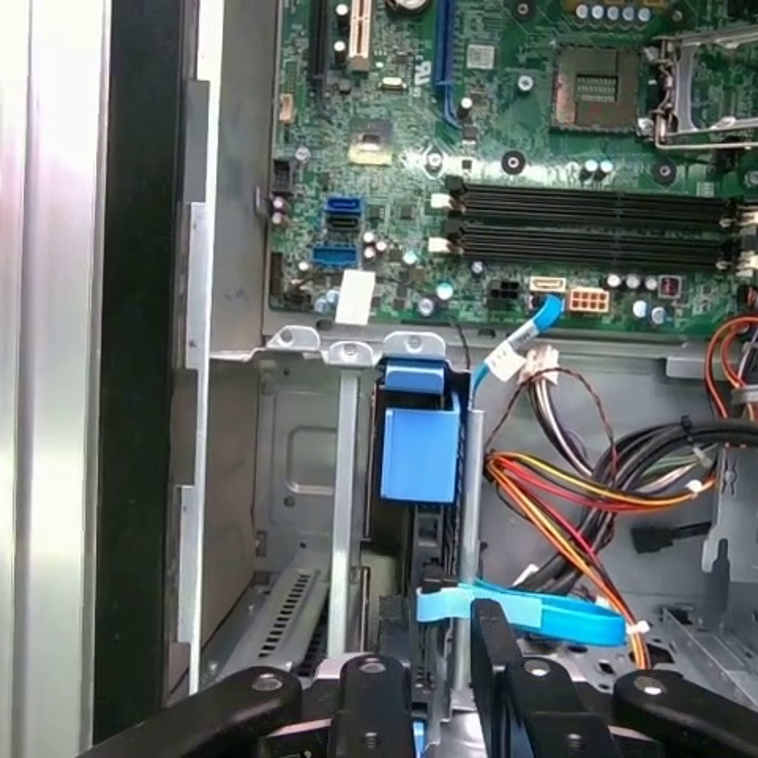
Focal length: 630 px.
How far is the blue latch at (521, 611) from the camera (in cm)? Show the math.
Actual size ≈ 5.9 cm
Edge pixels: (417, 597), (625, 625)
Size in pixels = √((625 - 417)² + (625 - 597)²) = 210 px
Distance = focal length · actual size / size in pixels = 630 · 5.9 / 210 = 17.7 cm
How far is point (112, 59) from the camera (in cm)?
15.8
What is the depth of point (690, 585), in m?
0.334
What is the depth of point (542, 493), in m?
0.295
